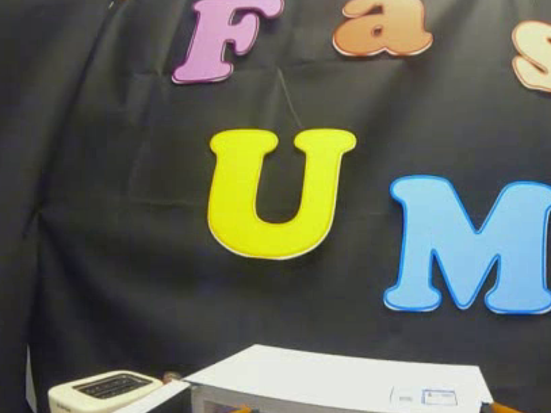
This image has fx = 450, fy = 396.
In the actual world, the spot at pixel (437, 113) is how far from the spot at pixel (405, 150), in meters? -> 0.128 m
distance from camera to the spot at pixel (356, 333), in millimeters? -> 812 mm
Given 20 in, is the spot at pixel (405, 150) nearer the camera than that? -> no
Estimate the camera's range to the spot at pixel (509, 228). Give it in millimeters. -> 775 mm
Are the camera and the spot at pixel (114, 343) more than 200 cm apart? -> no
